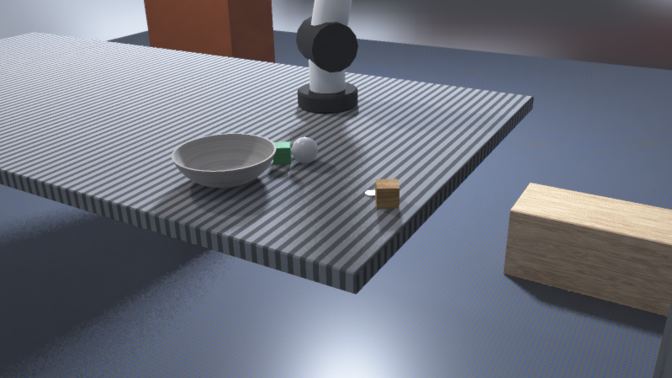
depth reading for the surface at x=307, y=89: 131.1 centimeters
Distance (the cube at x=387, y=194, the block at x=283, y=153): 22.9 centimeters
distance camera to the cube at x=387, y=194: 88.1 centimeters
